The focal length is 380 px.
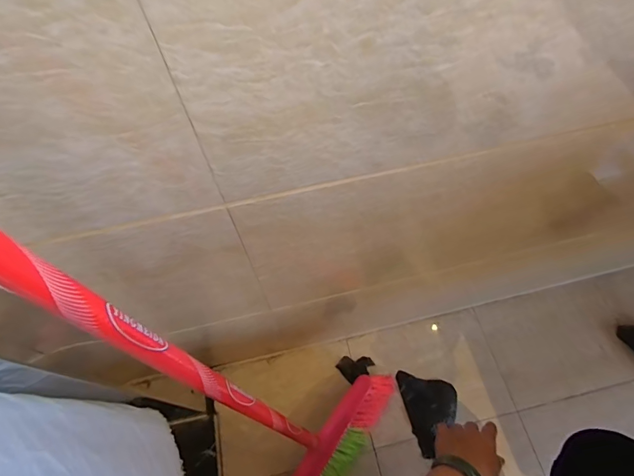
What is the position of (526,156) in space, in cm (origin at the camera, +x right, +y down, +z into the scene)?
(21.1, -8.2, 38.2)

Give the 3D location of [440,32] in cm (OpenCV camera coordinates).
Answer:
(7.6, -12.7, 23.3)

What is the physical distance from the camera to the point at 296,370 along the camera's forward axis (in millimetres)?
786

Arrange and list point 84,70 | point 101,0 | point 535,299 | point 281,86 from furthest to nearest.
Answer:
point 535,299 > point 281,86 > point 84,70 > point 101,0

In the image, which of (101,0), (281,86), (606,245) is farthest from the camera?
(606,245)

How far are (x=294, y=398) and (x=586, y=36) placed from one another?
0.72 metres

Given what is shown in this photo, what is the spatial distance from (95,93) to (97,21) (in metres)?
0.04

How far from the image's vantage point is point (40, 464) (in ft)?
0.90

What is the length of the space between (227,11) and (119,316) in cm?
19.9

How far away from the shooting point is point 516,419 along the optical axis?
2.440 ft

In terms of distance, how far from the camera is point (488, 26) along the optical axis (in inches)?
9.31

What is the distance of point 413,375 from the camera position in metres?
0.78

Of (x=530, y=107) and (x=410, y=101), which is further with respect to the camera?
(x=530, y=107)

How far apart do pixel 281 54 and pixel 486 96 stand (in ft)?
0.54

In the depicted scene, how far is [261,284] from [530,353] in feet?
2.06

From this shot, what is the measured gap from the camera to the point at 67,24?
182 millimetres

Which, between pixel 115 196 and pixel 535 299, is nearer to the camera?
pixel 115 196

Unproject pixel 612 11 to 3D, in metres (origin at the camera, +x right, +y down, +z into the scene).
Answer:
(0.196, -0.151, 0.250)

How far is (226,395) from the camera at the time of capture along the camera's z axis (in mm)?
373

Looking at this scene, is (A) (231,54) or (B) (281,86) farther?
(B) (281,86)

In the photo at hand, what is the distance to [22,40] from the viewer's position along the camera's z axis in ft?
0.60

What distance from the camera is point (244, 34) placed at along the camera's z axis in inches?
8.07

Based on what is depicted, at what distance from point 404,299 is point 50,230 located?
2.271ft
